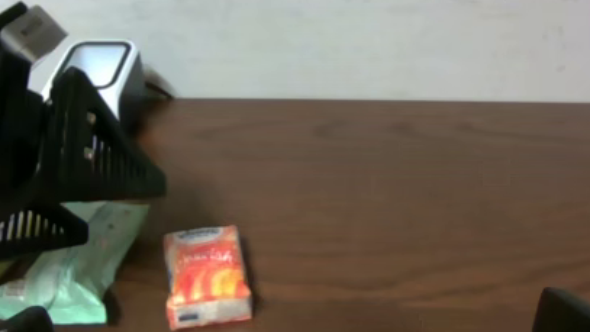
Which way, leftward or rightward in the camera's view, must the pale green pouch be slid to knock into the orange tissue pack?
Rightward.
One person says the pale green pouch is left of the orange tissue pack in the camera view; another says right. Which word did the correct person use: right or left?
Left.
